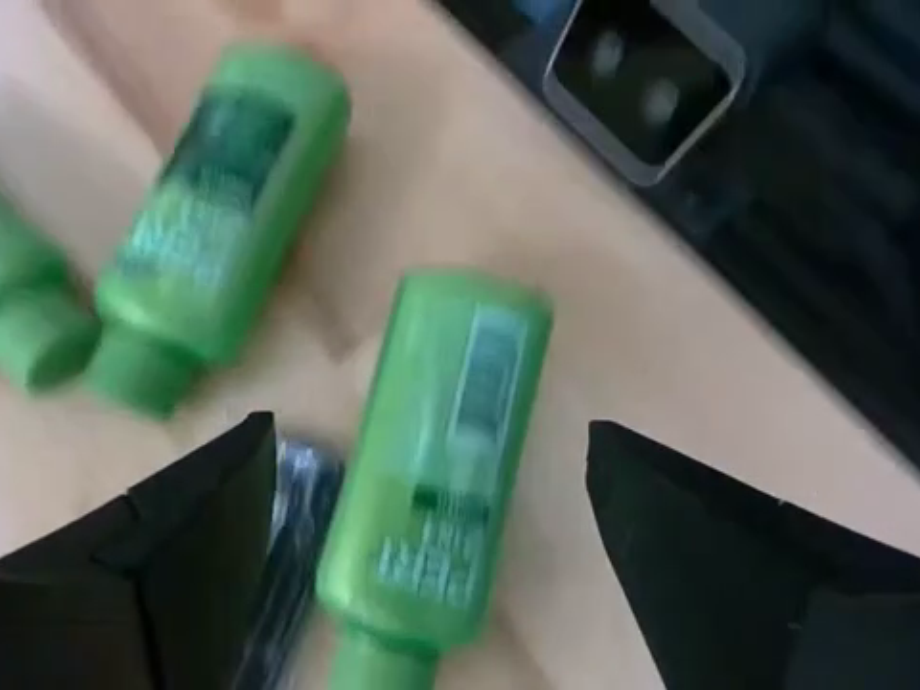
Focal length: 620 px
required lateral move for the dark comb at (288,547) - Left
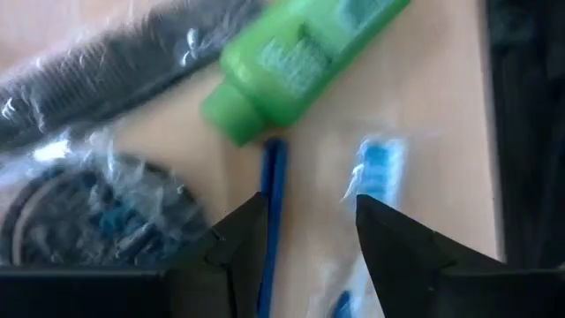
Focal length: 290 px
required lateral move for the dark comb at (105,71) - Left
